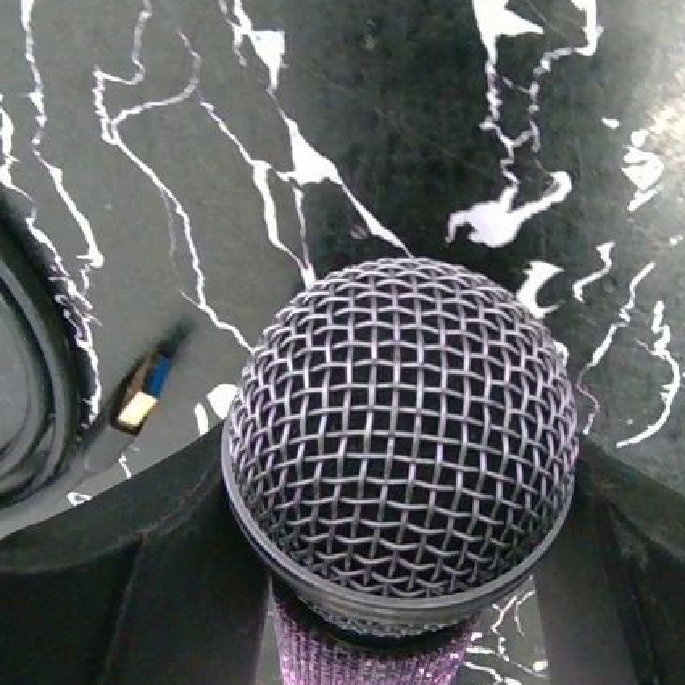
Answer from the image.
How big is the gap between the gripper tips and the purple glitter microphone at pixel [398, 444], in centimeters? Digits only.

6.1

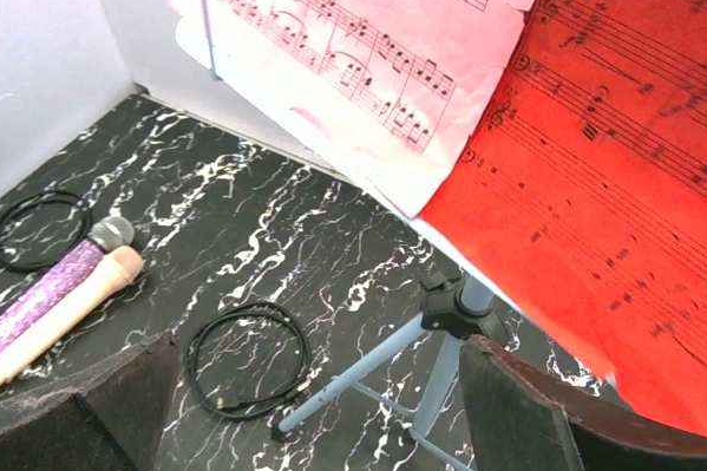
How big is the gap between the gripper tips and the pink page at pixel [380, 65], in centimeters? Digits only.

11.6

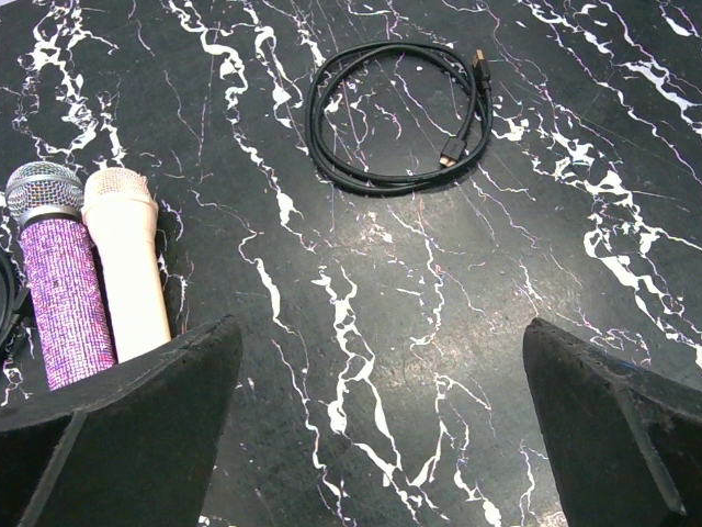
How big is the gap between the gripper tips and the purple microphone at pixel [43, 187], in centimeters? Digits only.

31.4

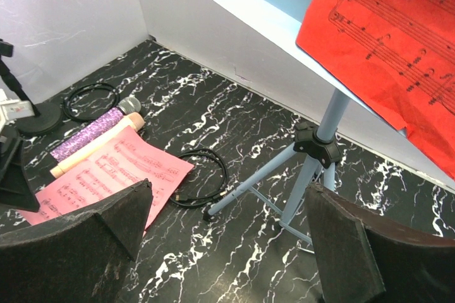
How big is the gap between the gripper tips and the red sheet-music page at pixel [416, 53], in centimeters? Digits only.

12.9

